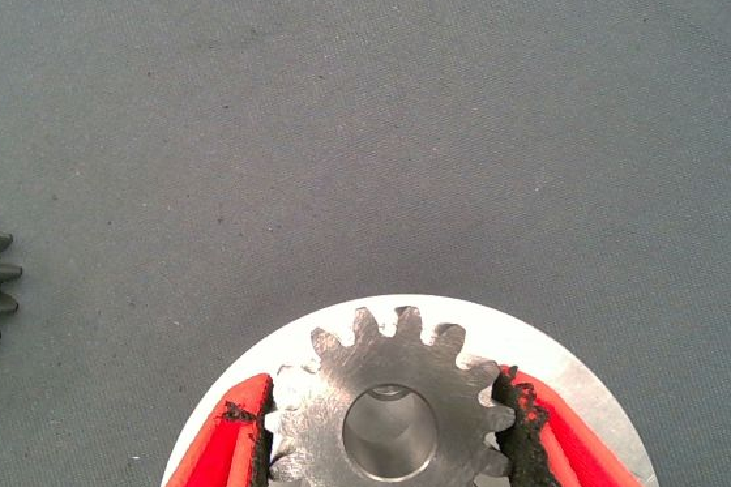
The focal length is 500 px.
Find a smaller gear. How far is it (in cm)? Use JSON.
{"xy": [388, 473], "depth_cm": 7.9}
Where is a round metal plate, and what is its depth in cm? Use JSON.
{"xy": [569, 380], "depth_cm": 13.3}
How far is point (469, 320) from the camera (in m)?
0.134
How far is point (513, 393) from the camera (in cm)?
8.1
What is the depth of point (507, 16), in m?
0.145
